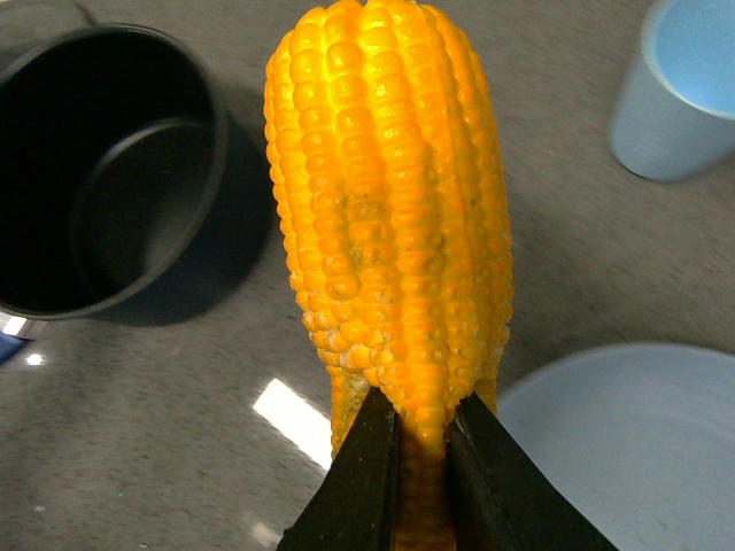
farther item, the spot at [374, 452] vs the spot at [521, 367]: the spot at [521, 367]
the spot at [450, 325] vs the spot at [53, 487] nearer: the spot at [450, 325]
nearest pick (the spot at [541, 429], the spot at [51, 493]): the spot at [541, 429]
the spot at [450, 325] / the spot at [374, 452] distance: 2.8 cm
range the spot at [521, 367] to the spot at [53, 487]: 30.6 cm
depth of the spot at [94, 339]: 31.5 cm
